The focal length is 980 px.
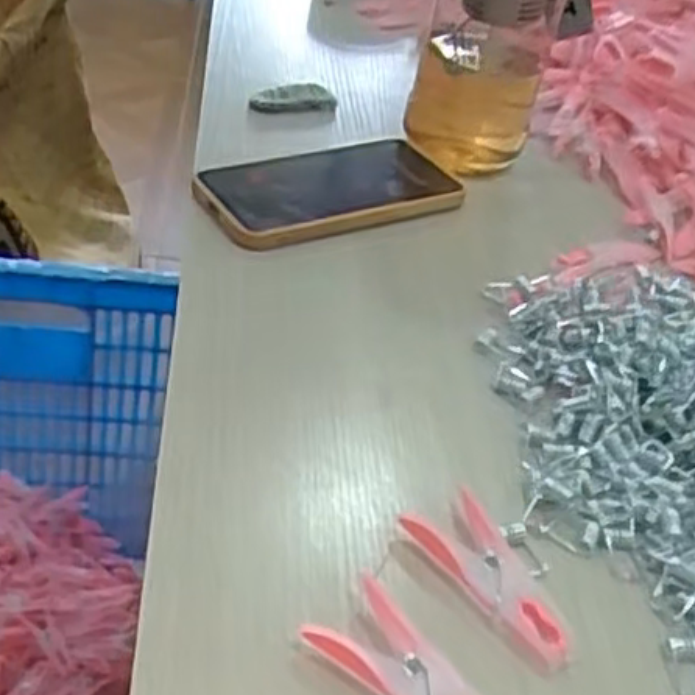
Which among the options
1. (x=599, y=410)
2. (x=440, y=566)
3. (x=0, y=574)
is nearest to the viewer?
(x=440, y=566)

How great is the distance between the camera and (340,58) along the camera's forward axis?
0.830m

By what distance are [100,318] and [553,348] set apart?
0.695 meters

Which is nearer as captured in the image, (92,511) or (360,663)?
(360,663)

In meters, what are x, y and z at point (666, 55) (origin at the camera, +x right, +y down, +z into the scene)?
(0.224, -0.206, 0.693)

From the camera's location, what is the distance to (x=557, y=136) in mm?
693

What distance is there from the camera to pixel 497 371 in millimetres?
481

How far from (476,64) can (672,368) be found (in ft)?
0.868

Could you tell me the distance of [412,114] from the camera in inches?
26.14

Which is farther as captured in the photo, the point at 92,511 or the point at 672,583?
the point at 92,511

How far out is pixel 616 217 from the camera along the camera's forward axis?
0.637 metres

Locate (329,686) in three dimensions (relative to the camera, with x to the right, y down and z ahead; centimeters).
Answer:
(-0.6, 11.5, 33.5)

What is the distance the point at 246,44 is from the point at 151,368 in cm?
49.7

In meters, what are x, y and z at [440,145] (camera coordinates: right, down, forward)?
(0.064, -0.140, 0.677)

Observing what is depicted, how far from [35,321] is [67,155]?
0.464 meters

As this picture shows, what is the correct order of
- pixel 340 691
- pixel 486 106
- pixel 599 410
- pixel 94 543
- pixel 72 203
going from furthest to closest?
pixel 72 203
pixel 94 543
pixel 486 106
pixel 599 410
pixel 340 691

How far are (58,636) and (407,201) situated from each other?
605 mm

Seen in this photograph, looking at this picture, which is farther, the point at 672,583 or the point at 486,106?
the point at 486,106

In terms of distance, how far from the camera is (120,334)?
1.093 metres

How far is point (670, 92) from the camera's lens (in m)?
0.702

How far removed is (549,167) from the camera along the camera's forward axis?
67.6cm

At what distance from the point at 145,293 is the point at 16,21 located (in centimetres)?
35.8

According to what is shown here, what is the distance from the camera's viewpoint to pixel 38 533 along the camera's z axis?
111.9 cm
